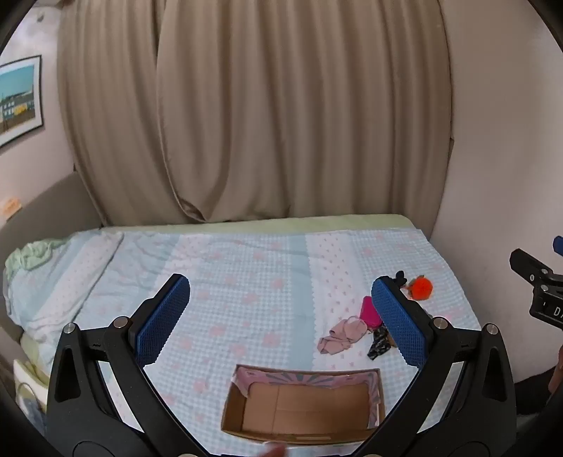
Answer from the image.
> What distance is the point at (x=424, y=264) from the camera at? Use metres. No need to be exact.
0.73m
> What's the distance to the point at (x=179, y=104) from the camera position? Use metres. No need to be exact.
0.85m
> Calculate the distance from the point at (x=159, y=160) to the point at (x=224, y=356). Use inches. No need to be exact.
40in
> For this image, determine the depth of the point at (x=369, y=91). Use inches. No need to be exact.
32in
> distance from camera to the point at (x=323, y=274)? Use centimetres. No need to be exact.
74cm
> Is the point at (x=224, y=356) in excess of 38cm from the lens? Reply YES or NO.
YES
